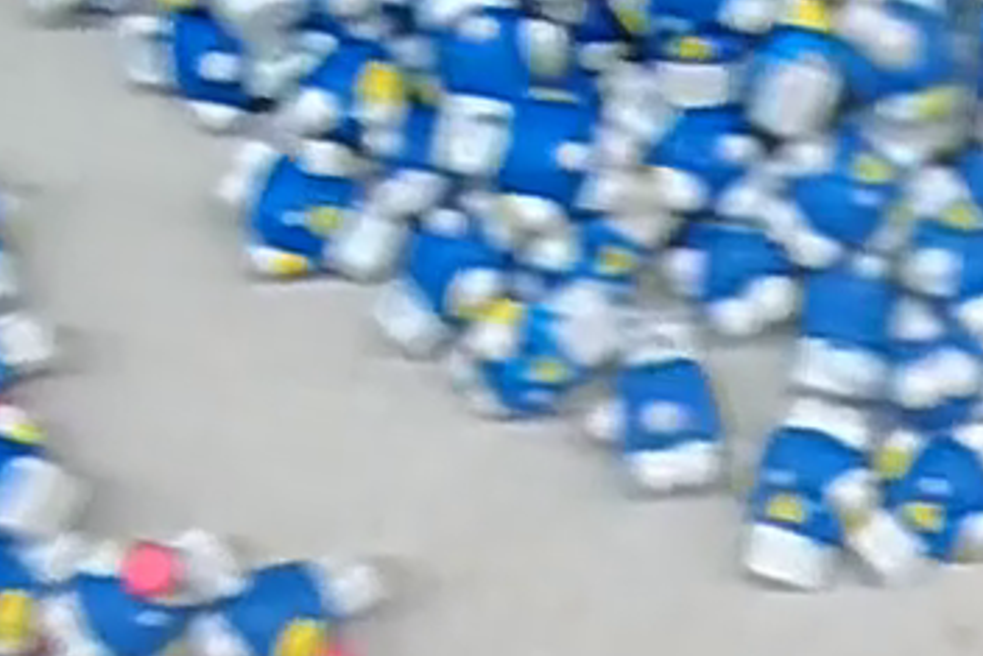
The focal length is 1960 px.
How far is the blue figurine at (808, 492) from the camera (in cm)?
23.6
